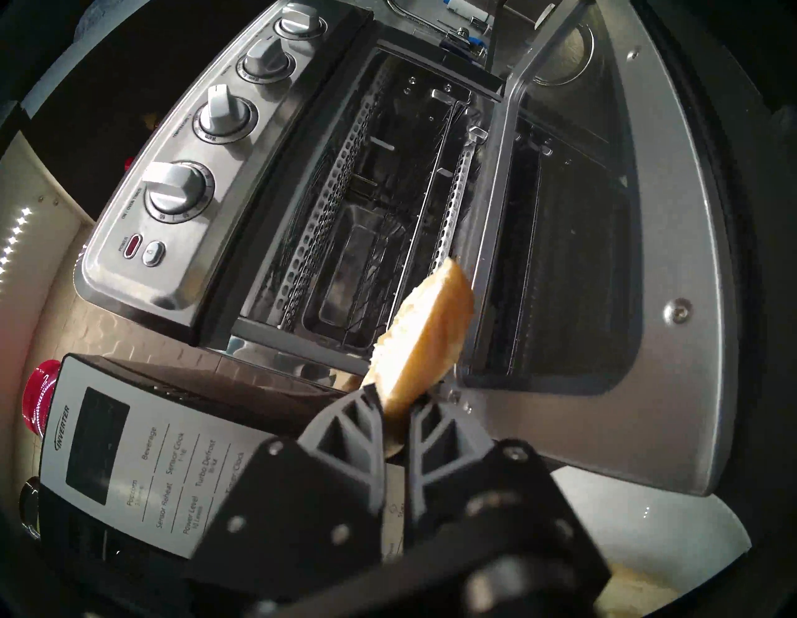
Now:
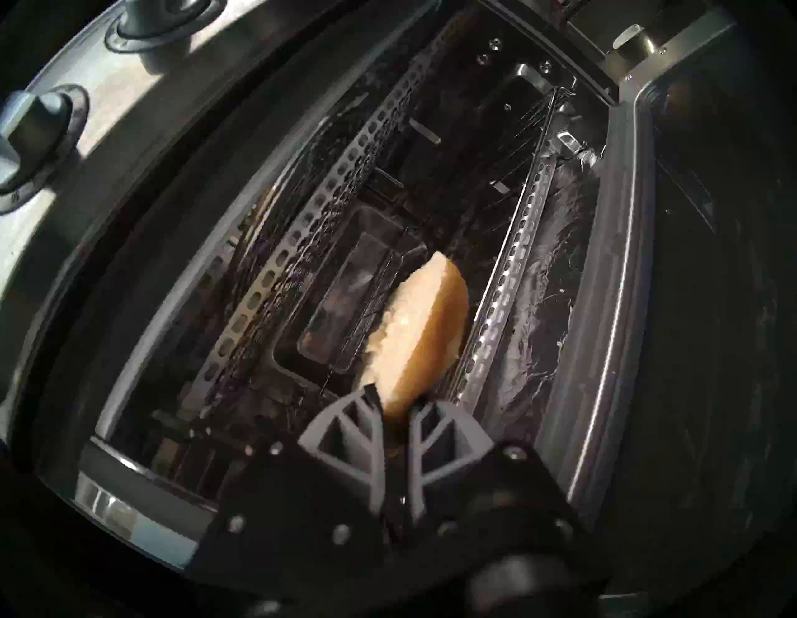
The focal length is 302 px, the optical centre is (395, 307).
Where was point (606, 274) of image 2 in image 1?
[481, 212]
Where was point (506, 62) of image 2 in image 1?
[423, 90]
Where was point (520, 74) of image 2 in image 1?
[433, 96]
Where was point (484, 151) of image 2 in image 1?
[425, 149]
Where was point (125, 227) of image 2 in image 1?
[245, 224]
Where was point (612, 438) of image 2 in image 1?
[486, 290]
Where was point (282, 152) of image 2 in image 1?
[303, 183]
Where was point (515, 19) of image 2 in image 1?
[421, 60]
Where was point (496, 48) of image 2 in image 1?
[413, 82]
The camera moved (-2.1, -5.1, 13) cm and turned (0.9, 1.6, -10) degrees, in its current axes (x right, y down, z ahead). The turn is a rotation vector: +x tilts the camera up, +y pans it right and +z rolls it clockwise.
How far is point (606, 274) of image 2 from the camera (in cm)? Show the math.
In image 1: (481, 212)
Lens distortion: too large to triangulate
Depth by eye: about 14.0 cm
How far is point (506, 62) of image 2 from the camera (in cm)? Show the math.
In image 1: (423, 90)
Lens distortion: too large to triangulate
Depth by eye: about 21.1 cm
